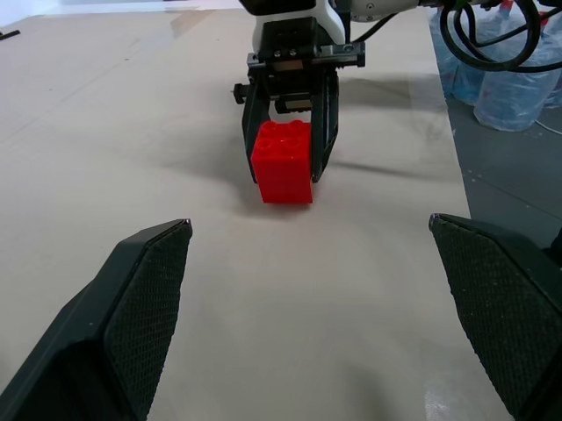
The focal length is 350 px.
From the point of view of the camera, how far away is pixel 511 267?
68mm

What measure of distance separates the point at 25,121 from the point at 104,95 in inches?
3.27

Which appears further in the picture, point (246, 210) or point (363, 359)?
point (246, 210)

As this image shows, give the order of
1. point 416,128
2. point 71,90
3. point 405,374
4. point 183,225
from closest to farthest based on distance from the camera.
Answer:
point 183,225 < point 405,374 < point 416,128 < point 71,90

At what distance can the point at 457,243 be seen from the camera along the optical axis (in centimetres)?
8.8

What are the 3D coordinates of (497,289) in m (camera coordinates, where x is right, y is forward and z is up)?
(0.045, 0.072, -0.017)

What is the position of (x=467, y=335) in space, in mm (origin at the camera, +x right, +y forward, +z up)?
(45, 83, -31)

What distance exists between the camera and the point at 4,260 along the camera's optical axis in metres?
0.21

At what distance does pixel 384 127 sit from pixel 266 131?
5.02 inches

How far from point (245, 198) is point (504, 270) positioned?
0.580 feet

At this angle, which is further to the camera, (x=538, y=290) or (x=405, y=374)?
(x=405, y=374)

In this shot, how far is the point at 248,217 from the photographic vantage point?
0.712 ft

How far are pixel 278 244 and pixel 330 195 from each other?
0.05 meters

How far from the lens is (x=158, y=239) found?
0.08 m

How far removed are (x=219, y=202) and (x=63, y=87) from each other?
12.99 inches

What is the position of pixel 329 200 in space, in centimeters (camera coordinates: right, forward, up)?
(3.0, 22.2, 0.6)

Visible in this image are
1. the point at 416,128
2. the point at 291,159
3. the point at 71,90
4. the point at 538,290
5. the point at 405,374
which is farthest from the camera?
the point at 71,90

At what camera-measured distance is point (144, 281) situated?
2.75 inches

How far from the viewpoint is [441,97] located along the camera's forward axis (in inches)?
12.57

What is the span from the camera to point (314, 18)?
21.8 centimetres

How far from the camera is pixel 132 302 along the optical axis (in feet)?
0.21

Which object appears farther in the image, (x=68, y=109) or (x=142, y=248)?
(x=68, y=109)

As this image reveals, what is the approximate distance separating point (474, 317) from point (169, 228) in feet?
0.26
